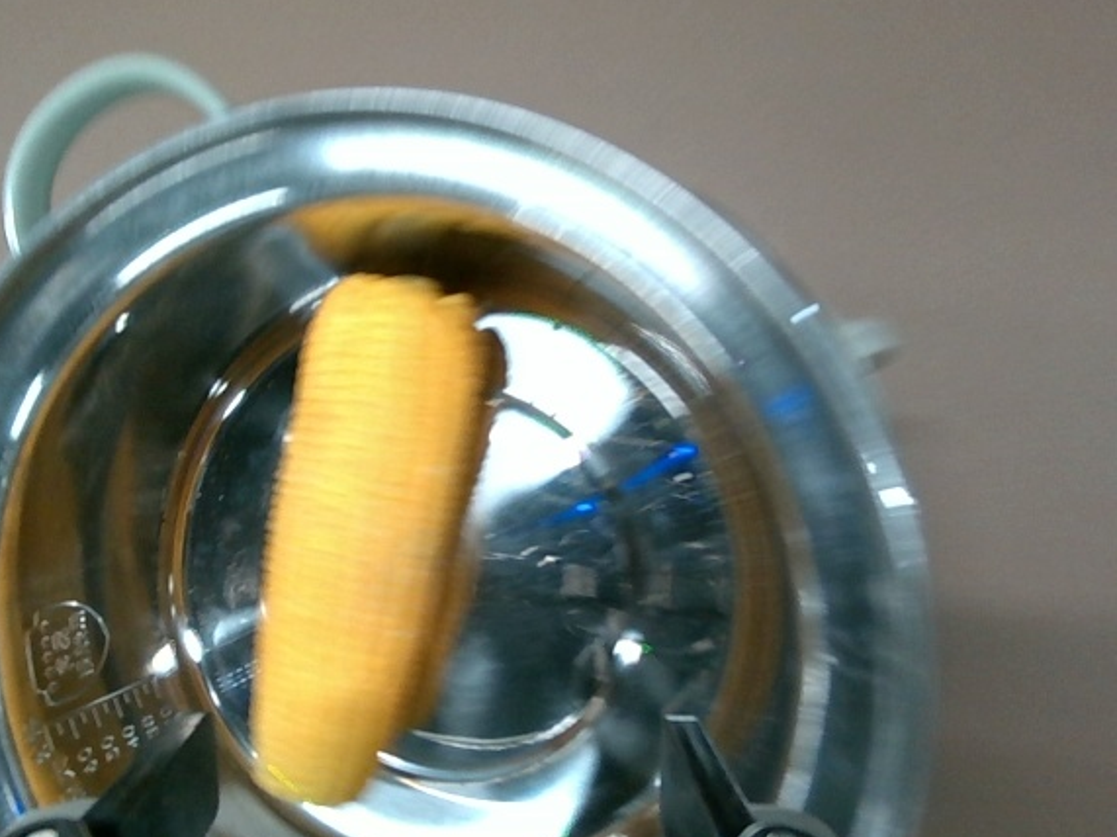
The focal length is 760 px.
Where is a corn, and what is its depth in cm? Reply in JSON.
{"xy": [364, 538], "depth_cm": 18.2}
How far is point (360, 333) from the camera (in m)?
0.186
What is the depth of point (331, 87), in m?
0.310
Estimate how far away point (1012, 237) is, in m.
0.255
